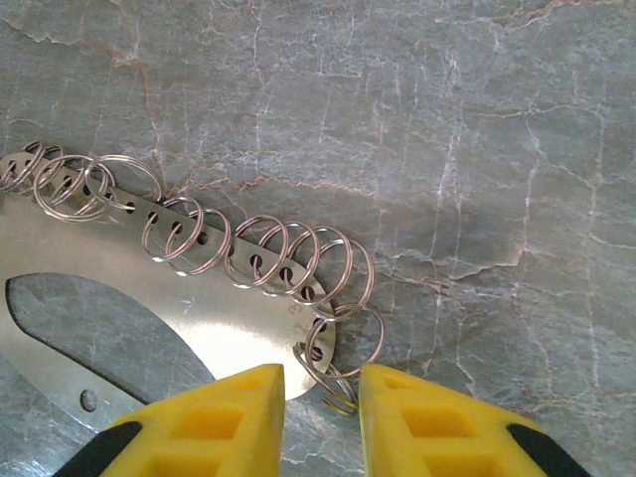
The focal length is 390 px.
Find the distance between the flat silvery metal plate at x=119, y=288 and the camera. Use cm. 13.3 cm
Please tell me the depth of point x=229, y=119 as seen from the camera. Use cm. 12.3 cm
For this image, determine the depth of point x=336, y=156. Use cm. 11.3 cm
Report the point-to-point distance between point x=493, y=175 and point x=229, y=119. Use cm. 8.0 cm
